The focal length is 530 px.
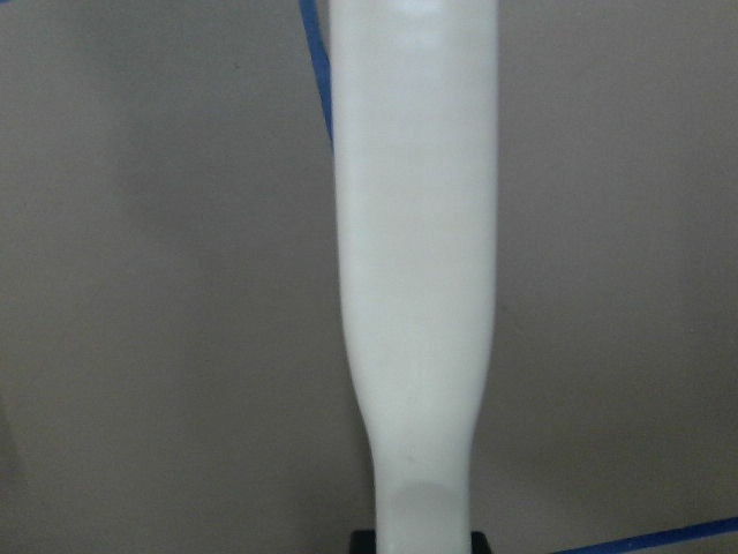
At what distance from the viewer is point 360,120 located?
110 millimetres

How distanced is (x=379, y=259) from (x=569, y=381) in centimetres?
24.9

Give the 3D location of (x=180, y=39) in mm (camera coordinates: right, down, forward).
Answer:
(-102, -126, 285)

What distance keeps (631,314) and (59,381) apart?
1.132 feet

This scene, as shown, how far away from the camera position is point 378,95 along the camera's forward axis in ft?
0.350

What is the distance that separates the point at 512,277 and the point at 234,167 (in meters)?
0.170

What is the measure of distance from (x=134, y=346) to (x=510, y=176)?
0.241 m

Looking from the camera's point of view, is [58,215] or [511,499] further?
[511,499]

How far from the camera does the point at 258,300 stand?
1.027ft

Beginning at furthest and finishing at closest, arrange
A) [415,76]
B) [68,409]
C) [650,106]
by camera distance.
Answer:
[68,409]
[650,106]
[415,76]

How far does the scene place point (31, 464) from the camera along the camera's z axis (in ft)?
1.101

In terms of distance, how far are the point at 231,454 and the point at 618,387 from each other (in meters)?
0.240

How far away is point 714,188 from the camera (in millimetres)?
297

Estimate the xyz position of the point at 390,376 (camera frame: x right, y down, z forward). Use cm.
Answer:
(0.4, 2.2, 11.3)

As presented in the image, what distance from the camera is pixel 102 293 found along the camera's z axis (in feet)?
1.028

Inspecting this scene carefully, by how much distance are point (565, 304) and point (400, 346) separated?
226 millimetres

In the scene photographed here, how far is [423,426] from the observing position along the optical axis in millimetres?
113

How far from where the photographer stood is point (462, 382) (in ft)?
0.373

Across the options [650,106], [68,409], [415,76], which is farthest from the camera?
[68,409]

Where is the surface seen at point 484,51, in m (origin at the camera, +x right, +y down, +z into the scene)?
(0.023, -0.046, 0.109)

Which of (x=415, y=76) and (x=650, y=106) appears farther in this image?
(x=650, y=106)

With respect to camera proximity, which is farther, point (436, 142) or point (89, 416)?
point (89, 416)

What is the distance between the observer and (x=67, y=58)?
0.943 ft
